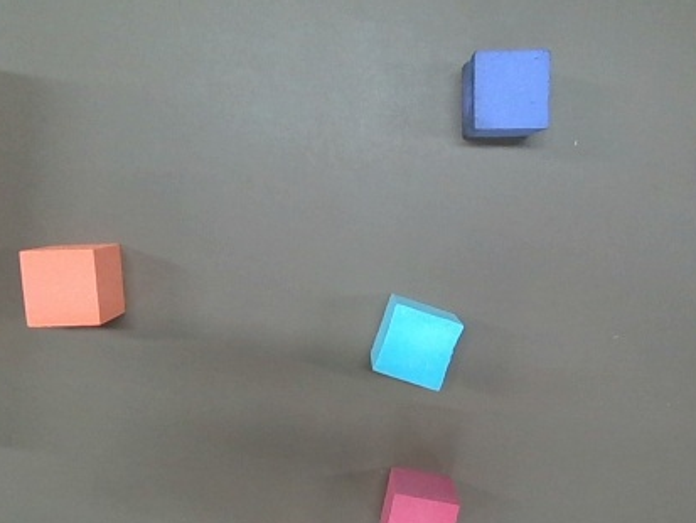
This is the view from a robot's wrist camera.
The breadth of the orange cube seen at <71, 282> is about three inches.
